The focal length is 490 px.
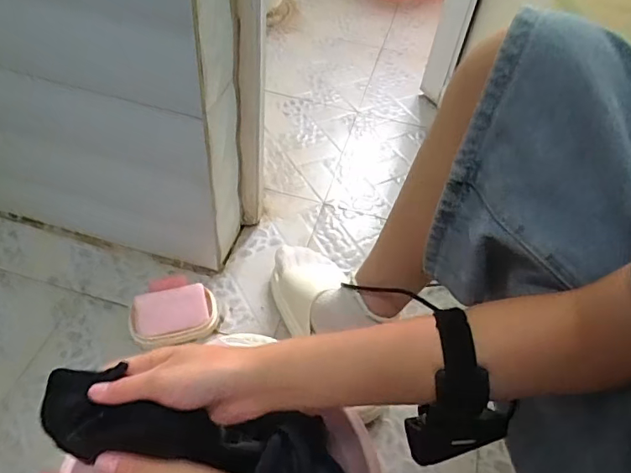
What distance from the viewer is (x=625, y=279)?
31.0cm

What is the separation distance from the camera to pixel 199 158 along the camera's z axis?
0.63 metres

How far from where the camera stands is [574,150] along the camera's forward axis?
1.146ft

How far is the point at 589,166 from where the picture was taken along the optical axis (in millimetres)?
348

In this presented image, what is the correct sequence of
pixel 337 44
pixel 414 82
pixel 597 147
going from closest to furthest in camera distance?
pixel 597 147
pixel 414 82
pixel 337 44

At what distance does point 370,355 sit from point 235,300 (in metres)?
0.45

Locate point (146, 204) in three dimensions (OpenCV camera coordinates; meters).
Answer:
(-0.249, -0.048, 0.728)

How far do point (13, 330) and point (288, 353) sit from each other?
552 millimetres

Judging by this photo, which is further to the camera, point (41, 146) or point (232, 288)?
point (232, 288)

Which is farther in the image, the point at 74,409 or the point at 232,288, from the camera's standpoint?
the point at 232,288

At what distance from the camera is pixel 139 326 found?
2.229ft

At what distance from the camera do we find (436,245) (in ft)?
1.54

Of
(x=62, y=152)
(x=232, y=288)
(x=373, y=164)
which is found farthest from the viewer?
(x=373, y=164)

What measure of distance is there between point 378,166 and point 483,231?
66.7 cm

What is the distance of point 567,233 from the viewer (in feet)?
1.17

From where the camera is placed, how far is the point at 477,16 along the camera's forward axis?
96.4 centimetres

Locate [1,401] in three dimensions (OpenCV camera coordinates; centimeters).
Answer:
(-40.7, 21.4, 64.1)

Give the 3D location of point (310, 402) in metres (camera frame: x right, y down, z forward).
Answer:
(-0.004, 0.115, 0.343)

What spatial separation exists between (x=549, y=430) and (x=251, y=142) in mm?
528

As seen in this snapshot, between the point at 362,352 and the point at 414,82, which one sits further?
the point at 414,82

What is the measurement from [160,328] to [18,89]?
1.157ft

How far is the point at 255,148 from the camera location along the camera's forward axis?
2.466ft

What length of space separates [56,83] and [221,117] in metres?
0.20
